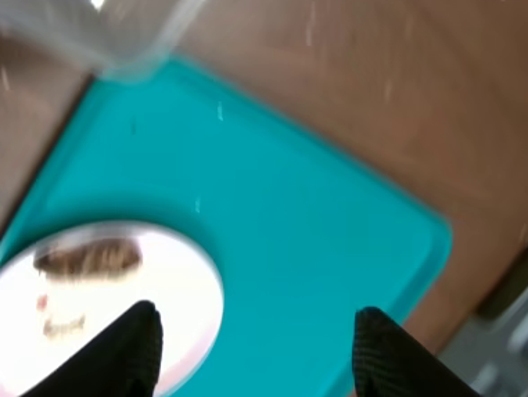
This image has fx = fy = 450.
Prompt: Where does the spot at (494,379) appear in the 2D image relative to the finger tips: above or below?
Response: below

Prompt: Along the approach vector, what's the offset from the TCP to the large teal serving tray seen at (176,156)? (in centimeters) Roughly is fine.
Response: 22

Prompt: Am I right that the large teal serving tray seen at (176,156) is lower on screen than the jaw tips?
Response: no

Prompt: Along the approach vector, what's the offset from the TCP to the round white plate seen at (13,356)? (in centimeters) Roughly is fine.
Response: 16

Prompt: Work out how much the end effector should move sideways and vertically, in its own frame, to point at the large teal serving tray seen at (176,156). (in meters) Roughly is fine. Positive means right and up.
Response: [-0.06, -0.06]

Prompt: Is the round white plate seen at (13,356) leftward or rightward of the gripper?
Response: left

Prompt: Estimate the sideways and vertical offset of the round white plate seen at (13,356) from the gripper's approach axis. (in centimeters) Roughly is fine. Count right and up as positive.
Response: [-18, -20]

